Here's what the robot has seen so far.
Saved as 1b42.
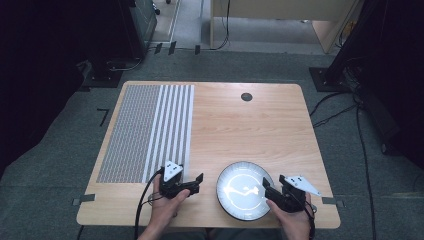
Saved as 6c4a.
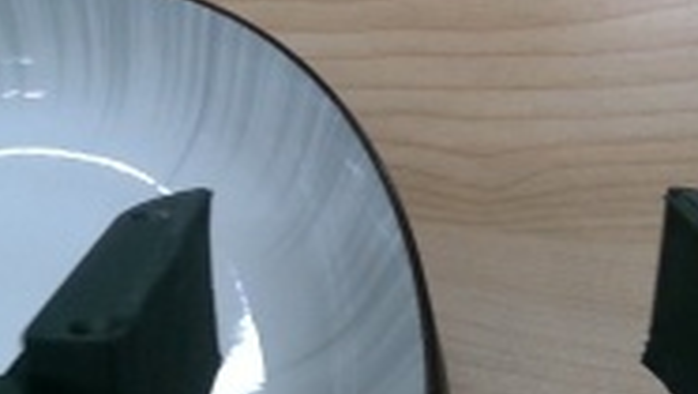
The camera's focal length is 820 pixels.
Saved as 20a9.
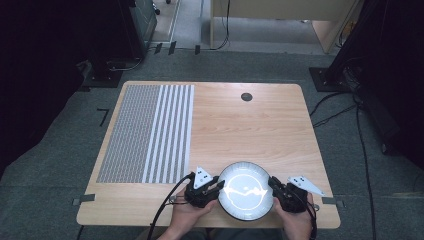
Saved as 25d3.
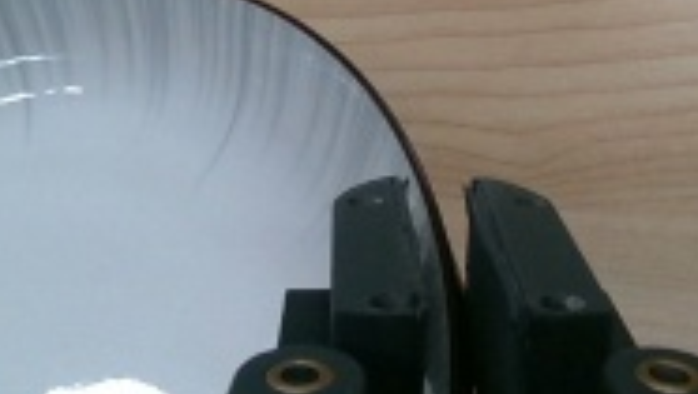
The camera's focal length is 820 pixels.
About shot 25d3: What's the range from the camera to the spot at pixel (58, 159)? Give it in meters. 0.175 m
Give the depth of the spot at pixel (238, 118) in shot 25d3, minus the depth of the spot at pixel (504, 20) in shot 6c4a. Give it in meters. -0.038 m
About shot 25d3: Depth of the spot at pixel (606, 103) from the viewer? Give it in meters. 0.172 m
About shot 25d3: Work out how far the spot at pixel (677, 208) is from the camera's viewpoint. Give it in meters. 0.153 m
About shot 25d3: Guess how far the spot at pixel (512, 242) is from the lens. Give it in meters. 0.084 m
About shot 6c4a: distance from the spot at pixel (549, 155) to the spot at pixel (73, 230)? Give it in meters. 0.098 m
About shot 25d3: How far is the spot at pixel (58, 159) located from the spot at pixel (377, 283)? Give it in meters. 0.118 m
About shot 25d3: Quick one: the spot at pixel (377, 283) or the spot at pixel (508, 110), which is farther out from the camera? The spot at pixel (508, 110)
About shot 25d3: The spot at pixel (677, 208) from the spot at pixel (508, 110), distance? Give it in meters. 0.042 m
